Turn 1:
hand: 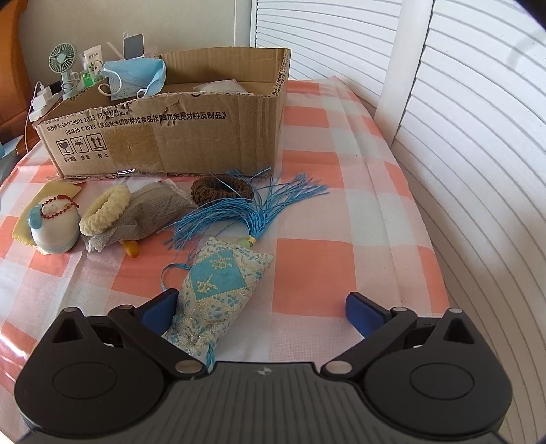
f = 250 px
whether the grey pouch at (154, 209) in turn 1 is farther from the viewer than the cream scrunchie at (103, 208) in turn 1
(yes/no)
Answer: yes
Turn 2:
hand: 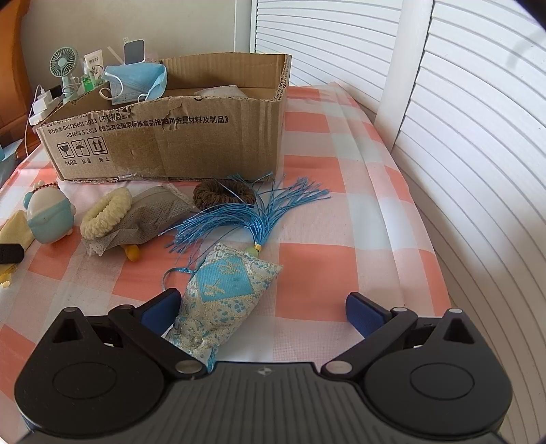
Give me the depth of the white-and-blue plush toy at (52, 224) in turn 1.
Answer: 138 mm
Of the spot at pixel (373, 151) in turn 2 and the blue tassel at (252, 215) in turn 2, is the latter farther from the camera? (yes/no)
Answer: no
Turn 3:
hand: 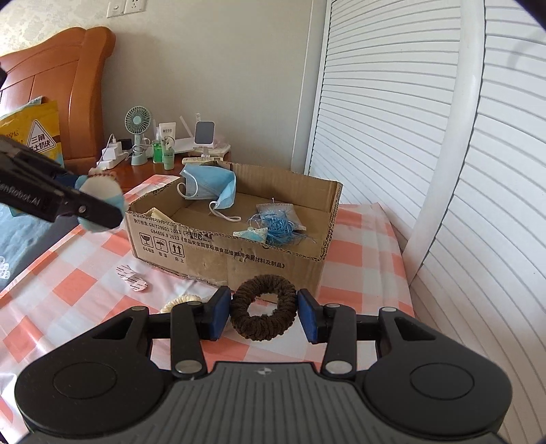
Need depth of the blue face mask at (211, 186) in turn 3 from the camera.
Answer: 440 mm
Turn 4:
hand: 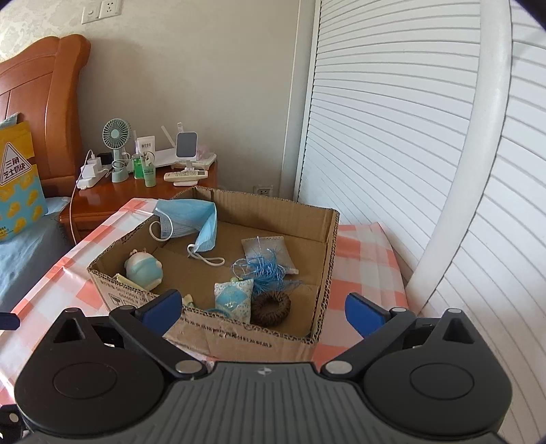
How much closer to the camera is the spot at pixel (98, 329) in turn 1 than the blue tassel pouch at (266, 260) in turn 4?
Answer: 265 mm
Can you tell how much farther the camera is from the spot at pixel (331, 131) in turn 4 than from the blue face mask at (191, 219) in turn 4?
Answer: 328 mm
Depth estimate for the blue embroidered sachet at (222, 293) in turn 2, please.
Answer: 128 mm
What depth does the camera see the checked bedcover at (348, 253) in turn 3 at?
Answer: 381 mm
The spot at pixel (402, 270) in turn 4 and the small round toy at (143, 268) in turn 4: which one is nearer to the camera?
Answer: the small round toy at (143, 268) in turn 4
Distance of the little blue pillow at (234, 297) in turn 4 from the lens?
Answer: 272 mm
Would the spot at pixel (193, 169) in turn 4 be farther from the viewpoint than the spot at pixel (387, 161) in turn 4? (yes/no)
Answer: yes
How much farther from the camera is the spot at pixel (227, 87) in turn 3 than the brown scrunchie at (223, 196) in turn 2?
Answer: 726 mm
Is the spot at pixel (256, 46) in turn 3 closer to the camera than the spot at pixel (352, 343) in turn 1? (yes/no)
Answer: no
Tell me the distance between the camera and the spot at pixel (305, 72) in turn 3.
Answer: 881 mm
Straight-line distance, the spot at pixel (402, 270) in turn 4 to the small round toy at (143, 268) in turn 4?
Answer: 430 mm
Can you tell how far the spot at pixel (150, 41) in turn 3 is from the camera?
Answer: 733 mm
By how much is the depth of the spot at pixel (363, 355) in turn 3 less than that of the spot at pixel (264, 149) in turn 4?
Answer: 777 mm
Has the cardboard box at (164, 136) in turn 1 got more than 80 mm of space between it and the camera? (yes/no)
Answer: yes
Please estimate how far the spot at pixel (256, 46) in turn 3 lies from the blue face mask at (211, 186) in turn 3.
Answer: 769 mm
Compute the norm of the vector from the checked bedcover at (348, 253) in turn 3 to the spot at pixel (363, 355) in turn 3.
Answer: 181 mm
